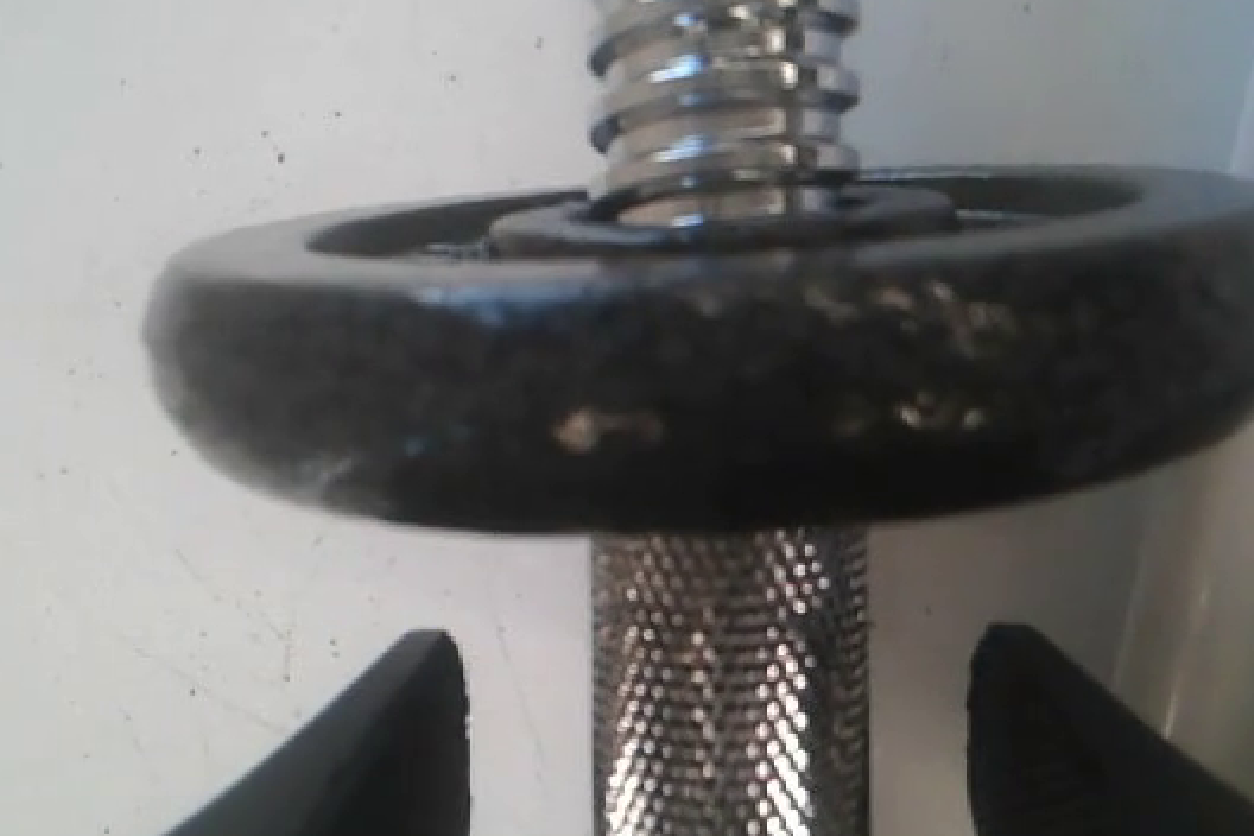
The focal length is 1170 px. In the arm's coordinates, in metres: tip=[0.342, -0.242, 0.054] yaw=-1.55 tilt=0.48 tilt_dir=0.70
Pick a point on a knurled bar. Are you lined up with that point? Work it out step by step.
Knurled bar: at (727, 765)
Spot straight below the gripper: (716, 712)
Error right in the picture ~ 0.009 m
Error up in the picture ~ 0.003 m
Picture right, in the arm's axes = (cos(yaw), sin(yaw)) = (cos(-1.55), sin(-1.55)) = (0.021, -1.000)
Picture up, in the arm's axes = (-sin(yaw), cos(yaw)) = (1.000, 0.021)
Move = error right * picture right + error up * picture up = 0.009 * (0.021, -1.000) + 0.003 * (1.000, 0.021) = (0.003, -0.009) m
New position = tip + move = (0.342, -0.242) + (0.003, -0.009) = (0.345, -0.251) m
Distance to move = sqrt(0.003**2 + (-0.009)**2) = 0.009 m
Lined up (within 0.02 m)? 0.009 < 0.02, so yes
